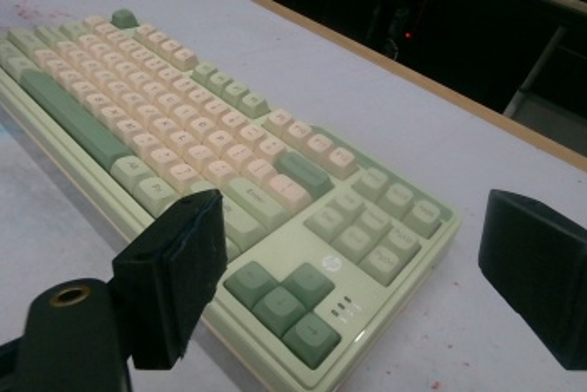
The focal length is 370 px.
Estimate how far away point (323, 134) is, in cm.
27.4
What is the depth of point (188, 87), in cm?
27.0
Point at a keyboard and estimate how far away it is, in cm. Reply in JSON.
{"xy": [158, 131], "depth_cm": 23.5}
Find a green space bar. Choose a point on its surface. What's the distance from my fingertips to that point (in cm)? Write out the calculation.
Where the fingertips would meet: at (352, 222), depth ≈ 11.2 cm
Green space bar: at (94, 138), depth ≈ 21.7 cm
Ahead = object depth - fingertip depth = 21.7 - 11.2 = 10.5 cm
Right of the fingertips ≈ -14.6 cm
Down from the fingertips ≈ -4.4 cm
Total distance = sqrt(ahead^2 + right^2 + down^2) = sqrt(10.5^2 + (-14.6)^2 + (-4.4)^2) = 18.5 cm
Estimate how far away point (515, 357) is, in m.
0.20
